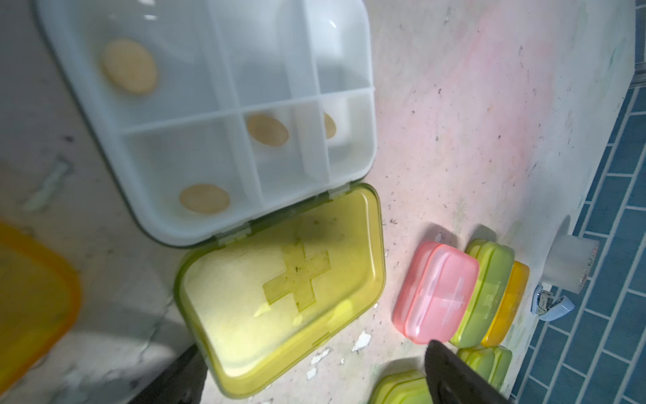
In the comparison between the spot at pixel 81,205 and the small blue stapler at pixel 551,306, the closer to the camera is the spot at pixel 81,205.
The depth of the spot at pixel 272,111 is 8.8 centimetres.
The distance from the camera to the spot at pixel 536,163 is 26.3 centimetres.
